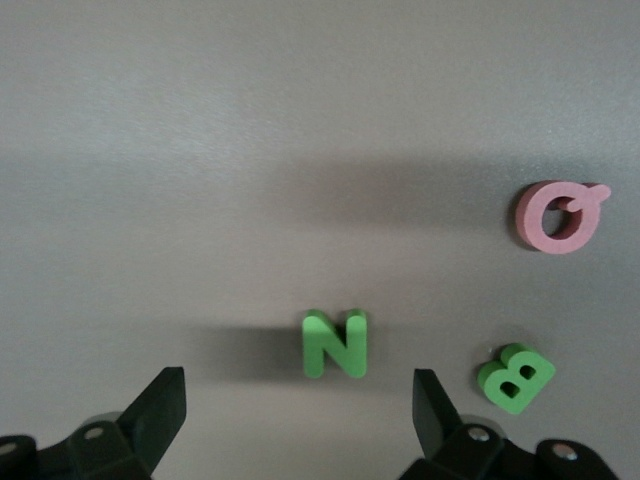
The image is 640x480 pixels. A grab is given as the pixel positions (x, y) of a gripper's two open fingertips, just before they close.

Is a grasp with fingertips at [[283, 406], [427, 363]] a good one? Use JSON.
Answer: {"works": false, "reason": "slips"}

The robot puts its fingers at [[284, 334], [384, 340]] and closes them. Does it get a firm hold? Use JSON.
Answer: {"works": true}

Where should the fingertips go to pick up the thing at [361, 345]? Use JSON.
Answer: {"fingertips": [[280, 342], [387, 341]]}

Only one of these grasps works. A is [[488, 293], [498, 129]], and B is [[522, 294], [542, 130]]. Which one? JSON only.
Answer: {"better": "B", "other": "misses"}

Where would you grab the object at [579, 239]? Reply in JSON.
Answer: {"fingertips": [[535, 273], [576, 152]]}

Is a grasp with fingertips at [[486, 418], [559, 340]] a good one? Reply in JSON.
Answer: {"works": true}

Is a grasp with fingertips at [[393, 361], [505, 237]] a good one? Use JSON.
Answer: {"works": false, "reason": "misses"}

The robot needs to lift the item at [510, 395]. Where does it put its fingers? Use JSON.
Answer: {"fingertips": [[463, 412], [565, 333]]}

